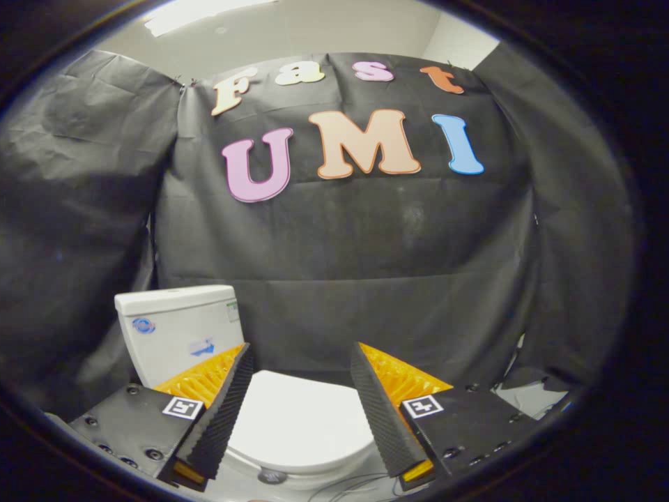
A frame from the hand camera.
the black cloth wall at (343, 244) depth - 0.72 m.
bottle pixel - Not in view.
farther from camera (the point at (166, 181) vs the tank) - The point at (166, 181).
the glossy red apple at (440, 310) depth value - Not in this picture.
